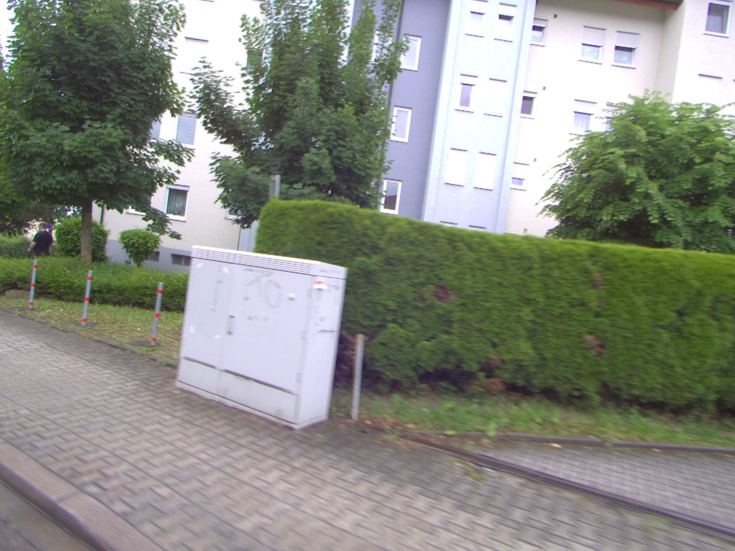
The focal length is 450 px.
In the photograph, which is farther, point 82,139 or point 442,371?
point 82,139

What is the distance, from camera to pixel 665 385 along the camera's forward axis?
5.19 metres

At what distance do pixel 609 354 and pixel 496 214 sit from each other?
13.3 metres

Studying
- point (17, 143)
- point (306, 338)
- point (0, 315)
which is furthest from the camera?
point (17, 143)

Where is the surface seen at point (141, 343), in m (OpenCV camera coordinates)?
(-3.43, 0.99, 6.79)

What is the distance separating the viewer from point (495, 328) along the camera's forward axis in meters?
4.89

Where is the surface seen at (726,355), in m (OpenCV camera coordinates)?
(4.07, 0.87, 5.21)

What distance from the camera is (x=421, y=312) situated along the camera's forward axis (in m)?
4.80

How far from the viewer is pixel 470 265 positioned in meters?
4.85

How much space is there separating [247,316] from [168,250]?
1494 centimetres

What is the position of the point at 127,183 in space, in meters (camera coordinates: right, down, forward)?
(-5.94, -2.19, 11.14)

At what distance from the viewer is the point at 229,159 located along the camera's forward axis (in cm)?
910

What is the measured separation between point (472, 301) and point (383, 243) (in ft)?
3.67

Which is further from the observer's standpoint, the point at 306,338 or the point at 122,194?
the point at 122,194

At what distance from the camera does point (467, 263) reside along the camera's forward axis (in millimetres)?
4841

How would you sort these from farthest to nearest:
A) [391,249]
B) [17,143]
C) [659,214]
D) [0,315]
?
[659,214], [17,143], [0,315], [391,249]

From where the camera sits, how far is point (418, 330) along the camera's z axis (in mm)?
4782

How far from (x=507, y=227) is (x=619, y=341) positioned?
13.9 metres

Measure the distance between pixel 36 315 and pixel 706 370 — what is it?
10.2 metres

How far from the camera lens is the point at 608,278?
5.04 meters

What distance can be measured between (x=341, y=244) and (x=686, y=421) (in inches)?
181

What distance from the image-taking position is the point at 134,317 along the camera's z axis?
915cm

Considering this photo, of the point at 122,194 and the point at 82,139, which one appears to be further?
the point at 122,194
